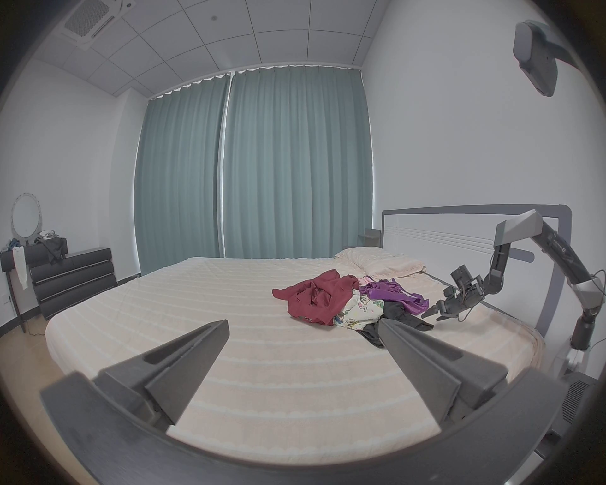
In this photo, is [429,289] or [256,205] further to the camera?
[256,205]

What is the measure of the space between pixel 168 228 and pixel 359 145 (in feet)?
8.72

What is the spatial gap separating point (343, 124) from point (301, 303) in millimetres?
2030

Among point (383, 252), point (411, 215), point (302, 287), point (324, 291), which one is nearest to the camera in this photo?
point (324, 291)

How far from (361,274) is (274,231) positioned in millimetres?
1142

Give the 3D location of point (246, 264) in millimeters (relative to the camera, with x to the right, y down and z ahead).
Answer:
(-472, 192, 1344)

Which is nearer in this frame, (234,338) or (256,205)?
(234,338)

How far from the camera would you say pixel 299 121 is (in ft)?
5.46

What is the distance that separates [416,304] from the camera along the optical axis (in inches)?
22.70

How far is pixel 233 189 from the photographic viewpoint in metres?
1.77

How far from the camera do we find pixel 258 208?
180.4 centimetres

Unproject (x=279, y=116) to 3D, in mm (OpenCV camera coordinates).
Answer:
(-271, -1505, 1651)

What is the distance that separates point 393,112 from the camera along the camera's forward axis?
3.711ft

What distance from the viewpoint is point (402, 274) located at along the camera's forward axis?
3.089 ft

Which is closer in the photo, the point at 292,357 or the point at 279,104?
the point at 292,357

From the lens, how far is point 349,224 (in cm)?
189.4

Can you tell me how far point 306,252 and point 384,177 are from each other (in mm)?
1167

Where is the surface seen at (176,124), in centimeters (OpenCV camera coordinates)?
(-174.5, -163.7, 160.6)

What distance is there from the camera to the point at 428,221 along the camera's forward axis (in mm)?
881

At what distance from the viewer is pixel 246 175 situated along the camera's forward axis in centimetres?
174.7

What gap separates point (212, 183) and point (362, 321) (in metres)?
2.03

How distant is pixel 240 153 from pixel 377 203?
168.0 centimetres

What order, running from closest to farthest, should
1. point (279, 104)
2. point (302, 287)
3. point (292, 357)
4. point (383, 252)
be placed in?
point (292, 357), point (302, 287), point (383, 252), point (279, 104)
